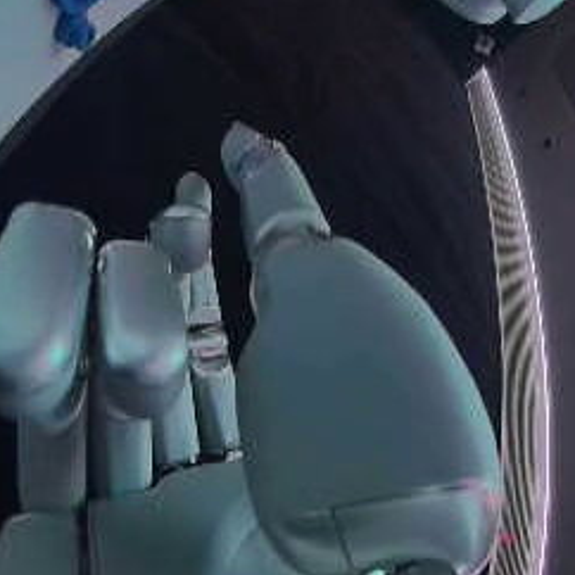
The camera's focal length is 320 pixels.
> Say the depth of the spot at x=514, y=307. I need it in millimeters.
Approximately 1394 mm
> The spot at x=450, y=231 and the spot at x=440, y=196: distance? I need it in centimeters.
Approximately 14 cm
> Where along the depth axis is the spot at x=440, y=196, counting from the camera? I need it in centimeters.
Approximately 138 cm
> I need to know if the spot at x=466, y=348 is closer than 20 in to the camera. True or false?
False
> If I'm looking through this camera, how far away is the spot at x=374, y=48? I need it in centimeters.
Approximately 141 cm
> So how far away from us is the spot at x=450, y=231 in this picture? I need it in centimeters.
Approximately 135 cm
